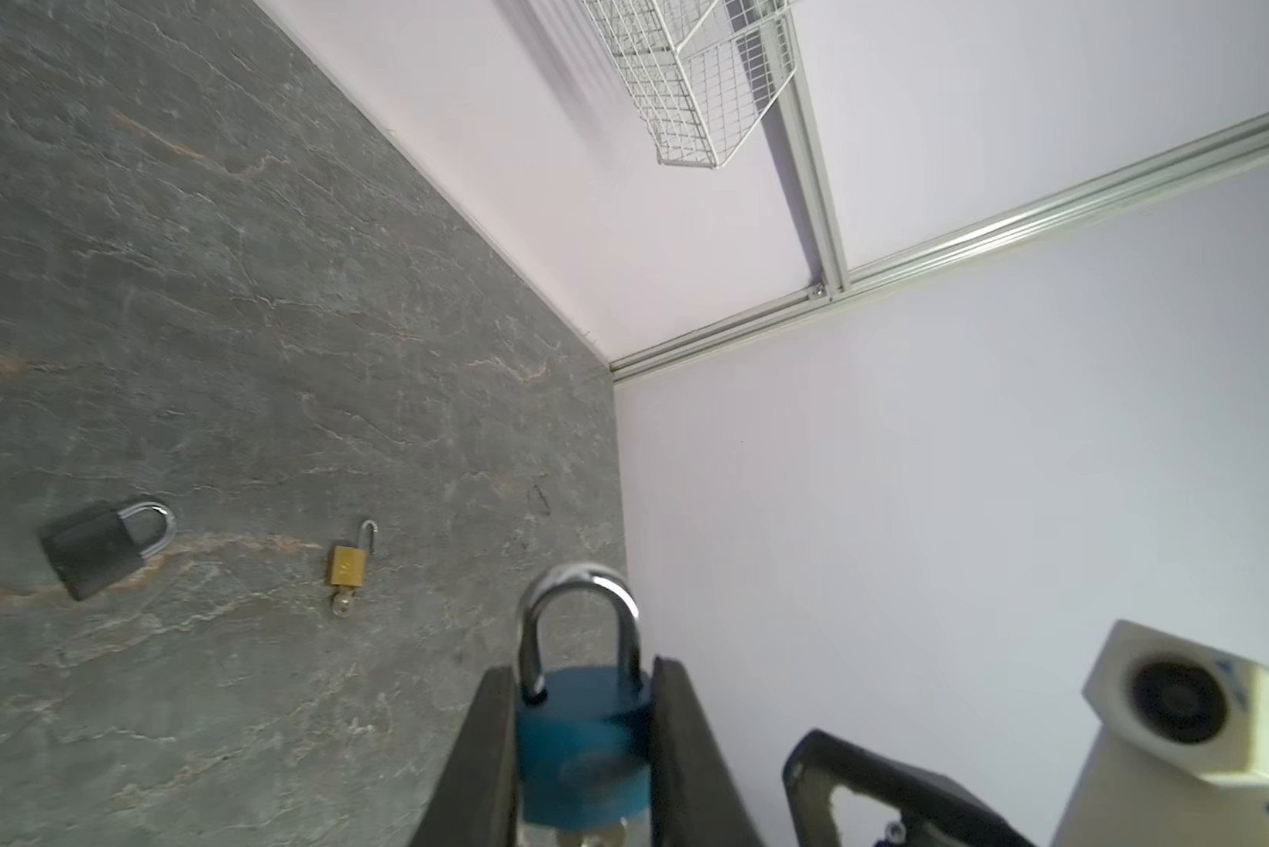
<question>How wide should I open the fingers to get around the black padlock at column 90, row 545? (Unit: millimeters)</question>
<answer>36</answer>
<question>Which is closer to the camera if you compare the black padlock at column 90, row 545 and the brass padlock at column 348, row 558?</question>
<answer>black padlock</answer>
